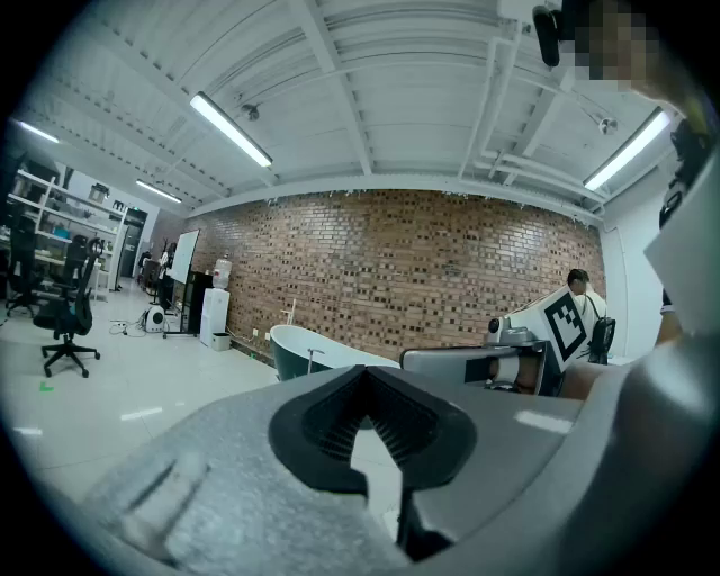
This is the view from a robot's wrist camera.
Operator: Find the depth of pixel (230, 254).
Robot: 2.54m
Operator: Find the distance between pixel (289, 179) and pixel (465, 334).
Robot: 3.30m
Operator: Pixel (456, 235) — depth?
Robot: 1.67m
Operator: How much distance separates the camera from pixel (369, 277)?
Robot: 1.85m
Operator: how far is pixel (369, 277) from pixel (230, 254) in real life
Robot: 2.53m
Operator: Which one is deeper in the image, pixel (465, 334) or pixel (324, 161)?
Robot: pixel (324, 161)
Operator: How far would I have to move to get from pixel (456, 235) to pixel (324, 161) in a straight line?
Robot: 2.05m
